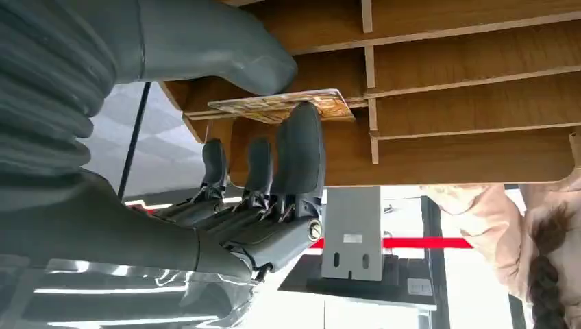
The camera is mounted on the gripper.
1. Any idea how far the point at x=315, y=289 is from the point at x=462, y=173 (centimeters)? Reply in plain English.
The real-world distance between the point at x=315, y=289 and the point at x=462, y=173 is approximately 95.4 centimetres.
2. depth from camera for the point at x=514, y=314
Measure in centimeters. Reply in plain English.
The point at x=514, y=314 sits 264.6 centimetres from the camera.
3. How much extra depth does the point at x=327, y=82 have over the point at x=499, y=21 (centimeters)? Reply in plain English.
Behind the point at x=499, y=21, at a greater camera distance, sits the point at x=327, y=82, by 4.5 centimetres.
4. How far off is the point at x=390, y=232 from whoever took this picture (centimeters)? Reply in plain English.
Relative to the camera, the point at x=390, y=232 sits at a depth of 328.1 centimetres.
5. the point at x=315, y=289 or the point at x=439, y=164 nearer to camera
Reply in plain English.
Between the point at x=315, y=289 and the point at x=439, y=164, the one closer to the camera is the point at x=439, y=164.
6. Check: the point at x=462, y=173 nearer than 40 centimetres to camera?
Yes
